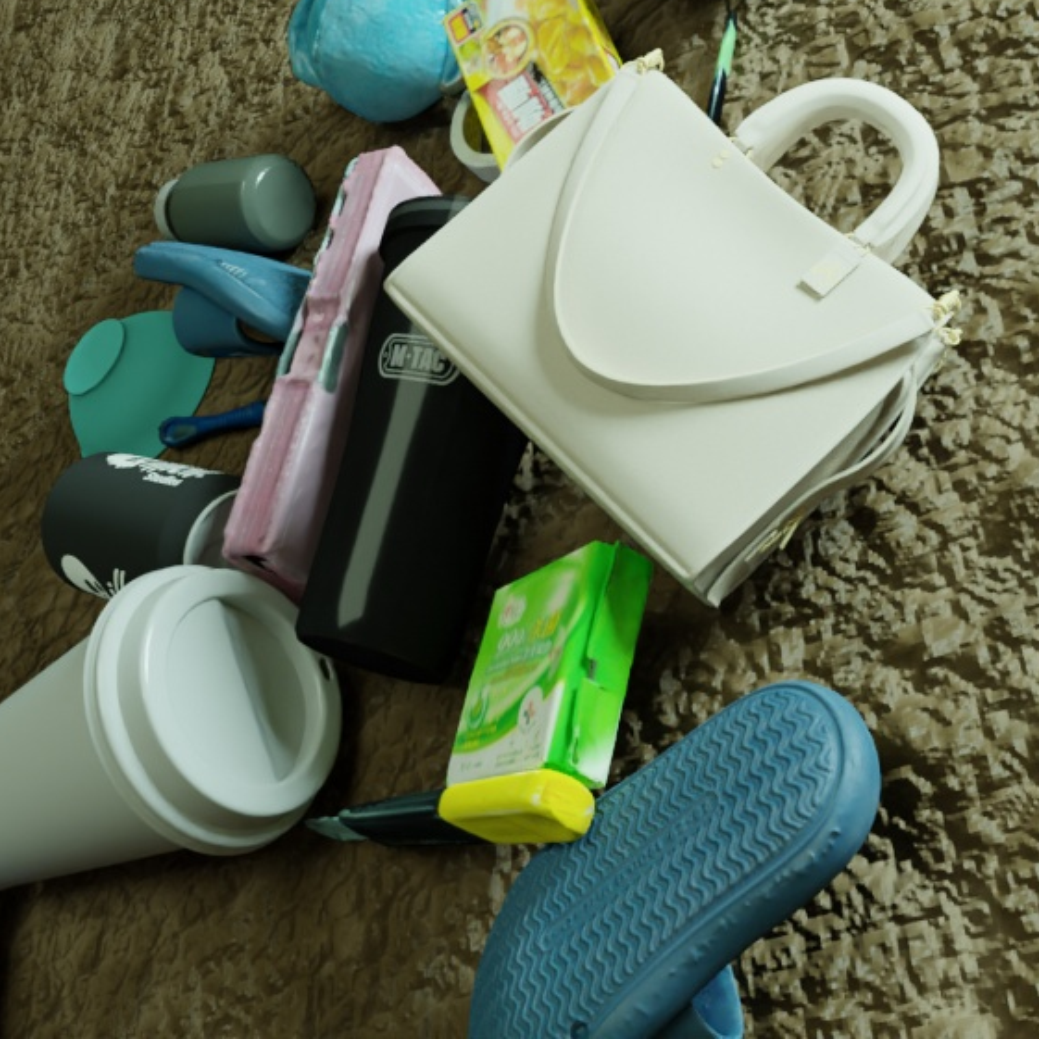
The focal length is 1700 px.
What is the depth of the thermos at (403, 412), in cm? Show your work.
Edge pixels: (465, 200), (357, 667)
Real size parallel to the image plane ≈ 22.2 cm
Apparent size = √((465 - 357)² + (667 - 200)²) = 479 px
Depth = focal length · real size / apparent size = 1700 · 22.2 / 479 = 78.8 cm
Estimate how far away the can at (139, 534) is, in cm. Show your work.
Edge pixels: (40, 522), (225, 522)
Real size parallel to the image plane ≈ 9.8 cm
Apparent size = 225 - 40 = 185 px
Depth = focal length · real size / apparent size = 1700 · 9.8 / 185 = 90.1 cm
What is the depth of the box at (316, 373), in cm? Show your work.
Edge pixels: (401, 146), (252, 575)
Real size parallel to the image plane ≈ 22.7 cm
Apparent size = √((401 - 252)² + (575 - 146)²) = 454 px
Depth = focal length · real size / apparent size = 1700 · 22.7 / 454 = 85.0 cm
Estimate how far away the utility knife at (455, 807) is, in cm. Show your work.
Edge pixels: (308, 821), (594, 816)
Real size parallel to the image plane ≈ 11.5 cm
Apparent size = √((594 - 308)² + (821 - 816)²) = 286 px
Depth = focal length · real size / apparent size = 1700 · 11.5 / 286 = 68.4 cm
